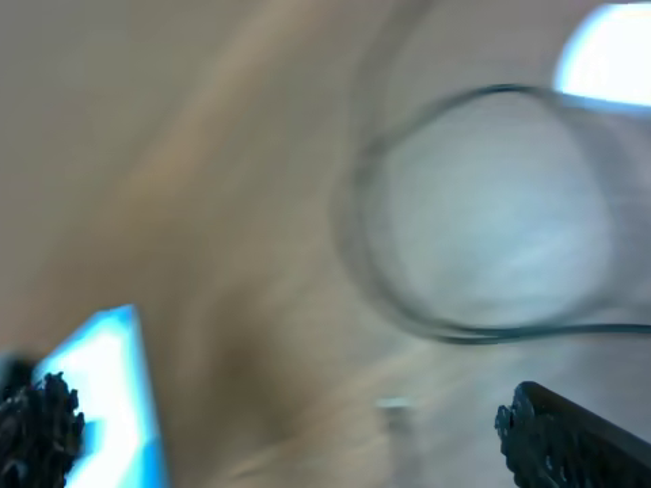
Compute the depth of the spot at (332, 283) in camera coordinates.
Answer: 0.383 meters
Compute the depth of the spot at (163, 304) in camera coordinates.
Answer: 0.472 meters
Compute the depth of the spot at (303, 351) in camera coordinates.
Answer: 0.389 meters
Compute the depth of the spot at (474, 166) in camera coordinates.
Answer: 0.341 meters
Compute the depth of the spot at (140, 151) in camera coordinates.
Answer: 0.520 meters
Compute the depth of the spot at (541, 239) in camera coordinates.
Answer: 0.315 meters
